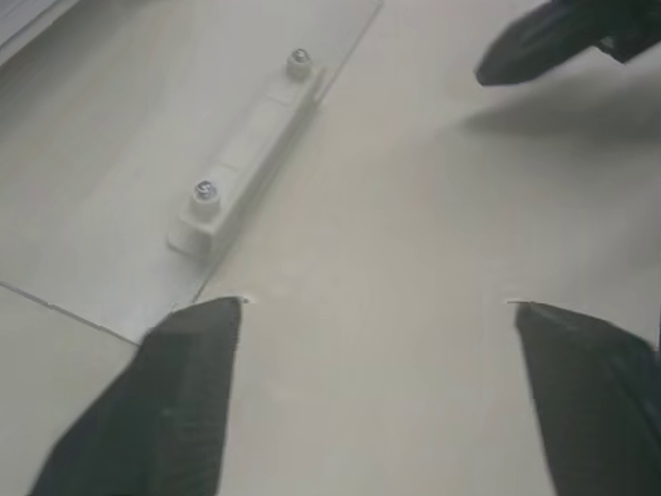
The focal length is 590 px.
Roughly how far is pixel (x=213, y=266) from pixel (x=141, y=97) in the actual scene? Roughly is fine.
approximately 98 mm

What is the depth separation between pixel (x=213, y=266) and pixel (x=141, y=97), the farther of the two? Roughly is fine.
approximately 44 mm

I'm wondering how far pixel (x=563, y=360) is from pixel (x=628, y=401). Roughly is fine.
approximately 17 mm

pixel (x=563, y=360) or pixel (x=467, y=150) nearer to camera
pixel (x=563, y=360)

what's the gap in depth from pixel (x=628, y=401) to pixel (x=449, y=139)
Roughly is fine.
approximately 221 mm

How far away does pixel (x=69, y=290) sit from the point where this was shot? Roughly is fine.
approximately 224 mm

